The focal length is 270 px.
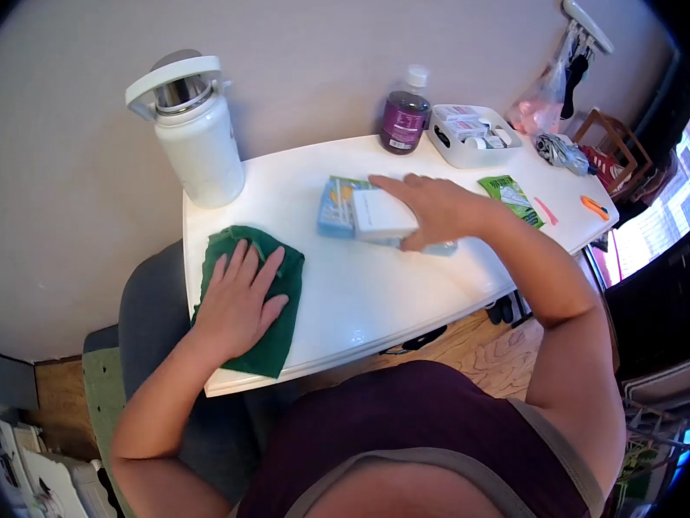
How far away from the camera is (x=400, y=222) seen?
1.057ft

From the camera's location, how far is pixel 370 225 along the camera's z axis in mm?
317

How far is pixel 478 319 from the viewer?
1.586m

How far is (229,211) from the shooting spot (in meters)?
0.380

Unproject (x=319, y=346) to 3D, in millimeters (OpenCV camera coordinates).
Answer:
(-31, 108, 312)

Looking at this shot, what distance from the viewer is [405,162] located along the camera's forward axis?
45.6 centimetres

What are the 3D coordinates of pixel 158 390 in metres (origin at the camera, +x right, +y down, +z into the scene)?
(-0.203, 0.145, 0.212)

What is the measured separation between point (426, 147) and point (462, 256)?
23.9 cm

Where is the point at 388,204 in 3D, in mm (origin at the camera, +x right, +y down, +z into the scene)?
(56, -68, 329)

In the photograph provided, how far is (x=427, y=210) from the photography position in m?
0.302

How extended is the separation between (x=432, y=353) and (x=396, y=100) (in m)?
1.384

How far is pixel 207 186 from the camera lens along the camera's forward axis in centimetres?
34.2

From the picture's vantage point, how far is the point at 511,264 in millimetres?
274

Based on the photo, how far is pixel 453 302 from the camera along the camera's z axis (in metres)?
0.358

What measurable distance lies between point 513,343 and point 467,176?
5.037 ft

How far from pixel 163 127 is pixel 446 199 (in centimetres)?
34.5

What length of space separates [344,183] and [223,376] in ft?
1.019

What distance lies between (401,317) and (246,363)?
203 millimetres
